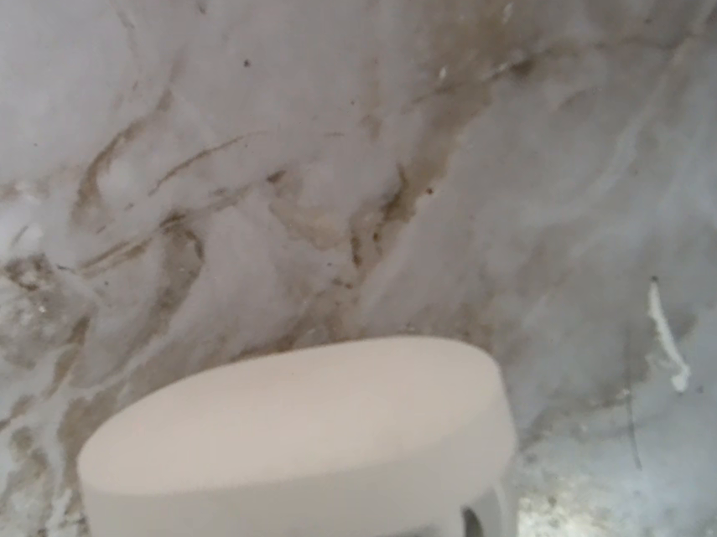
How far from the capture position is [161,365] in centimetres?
11.6

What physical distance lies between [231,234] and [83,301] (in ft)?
0.120

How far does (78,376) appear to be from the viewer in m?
0.117

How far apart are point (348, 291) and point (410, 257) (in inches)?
0.52

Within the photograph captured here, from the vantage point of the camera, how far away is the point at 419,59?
0.103 m

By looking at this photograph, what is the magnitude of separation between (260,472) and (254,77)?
0.233 feet

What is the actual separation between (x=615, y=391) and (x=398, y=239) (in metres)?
0.046

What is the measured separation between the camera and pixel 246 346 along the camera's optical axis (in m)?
0.114

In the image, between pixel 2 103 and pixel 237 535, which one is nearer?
pixel 237 535

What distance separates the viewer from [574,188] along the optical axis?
0.106m

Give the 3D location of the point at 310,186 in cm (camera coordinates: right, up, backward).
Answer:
(-1.0, 1.5, -10.8)

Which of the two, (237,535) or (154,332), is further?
(154,332)

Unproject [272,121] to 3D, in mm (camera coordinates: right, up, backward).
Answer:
(-17, 26, -106)

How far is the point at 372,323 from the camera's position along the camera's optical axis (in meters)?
0.112

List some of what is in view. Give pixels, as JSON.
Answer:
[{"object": "open charging case", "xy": [293, 444]}]

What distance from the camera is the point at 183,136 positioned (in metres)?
0.107

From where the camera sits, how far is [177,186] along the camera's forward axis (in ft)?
0.357
